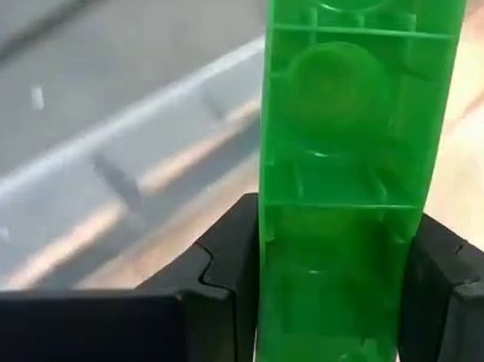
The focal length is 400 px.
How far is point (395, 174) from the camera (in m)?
0.08
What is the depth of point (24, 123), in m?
1.43
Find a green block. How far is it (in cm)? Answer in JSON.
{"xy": [352, 107], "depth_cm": 7.5}
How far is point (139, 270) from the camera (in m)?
0.33
